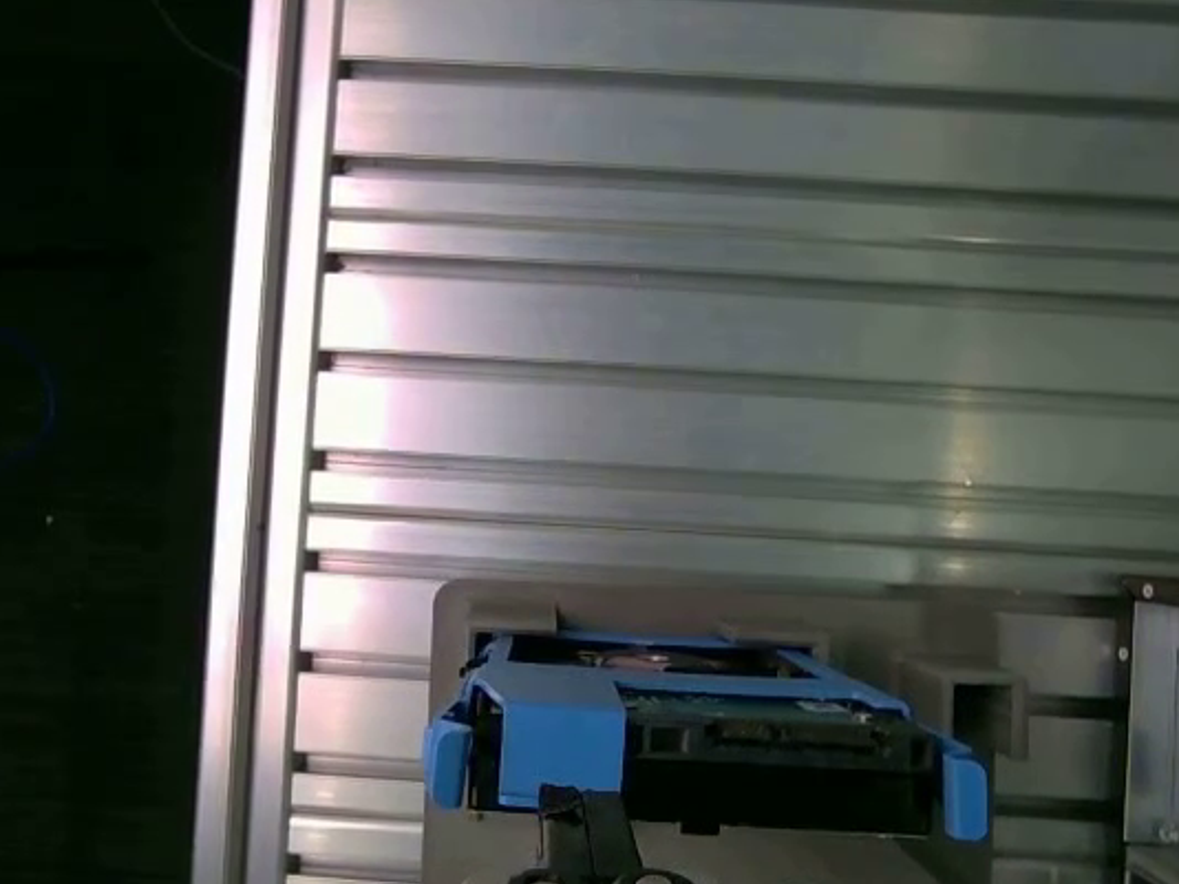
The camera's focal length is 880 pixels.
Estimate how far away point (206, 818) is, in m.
0.34
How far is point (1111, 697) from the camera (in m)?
0.34
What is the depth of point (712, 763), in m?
0.19
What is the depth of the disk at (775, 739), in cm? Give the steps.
Physical size ≈ 11.6 cm
Edges: (432, 722), (970, 749)
Size in pixels = sqrt((970 - 432)^2 + (749 - 722)^2) = 539 px
Depth = focal length * physical size / size in pixels = 880 * 11.6 / 539 = 18.9 cm
